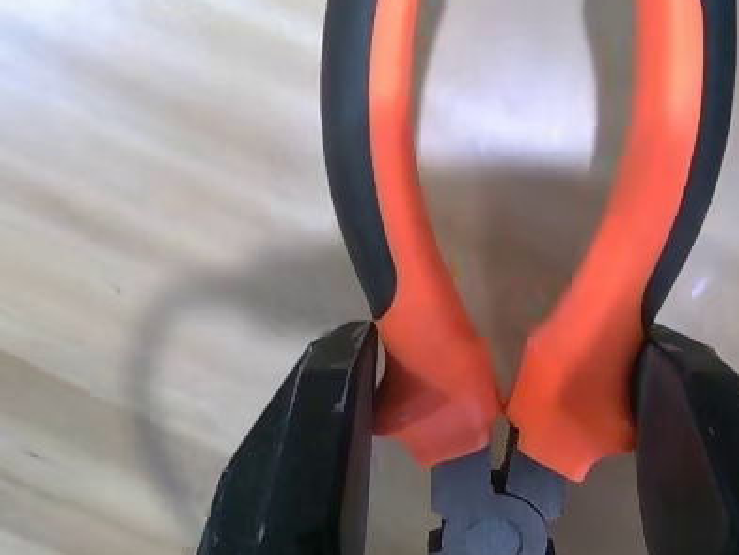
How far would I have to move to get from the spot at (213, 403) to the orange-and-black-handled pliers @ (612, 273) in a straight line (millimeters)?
Roughly 81mm.
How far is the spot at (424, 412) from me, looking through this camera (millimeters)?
Roughly 113mm.
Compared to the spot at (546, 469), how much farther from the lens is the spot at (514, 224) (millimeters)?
Roughly 22mm.
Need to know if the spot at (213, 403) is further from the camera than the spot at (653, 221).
Yes.
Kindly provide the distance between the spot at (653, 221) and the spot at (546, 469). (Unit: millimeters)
Roughly 42mm.
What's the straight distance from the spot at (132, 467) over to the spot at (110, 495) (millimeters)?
Roughly 7mm.
